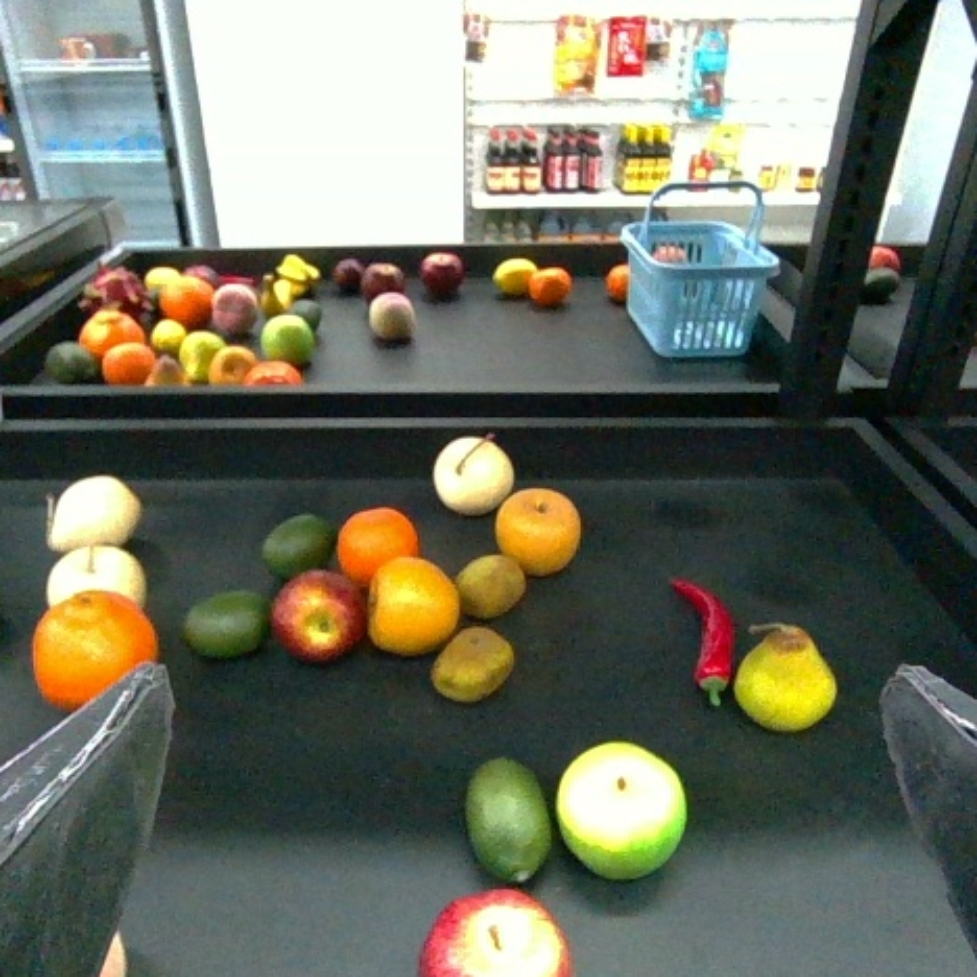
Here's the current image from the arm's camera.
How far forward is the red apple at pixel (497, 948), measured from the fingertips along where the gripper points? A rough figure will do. For the fingertips to be even with the red apple at pixel (497, 948), the arm must advance 19 centimetres.
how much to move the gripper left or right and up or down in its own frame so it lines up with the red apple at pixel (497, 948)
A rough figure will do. The in-plane displacement from the gripper axis to the red apple at pixel (497, 948) amounts to 2 centimetres to the right and 35 centimetres down.
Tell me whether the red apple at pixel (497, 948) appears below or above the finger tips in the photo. In the photo, the red apple at pixel (497, 948) is below the finger tips.
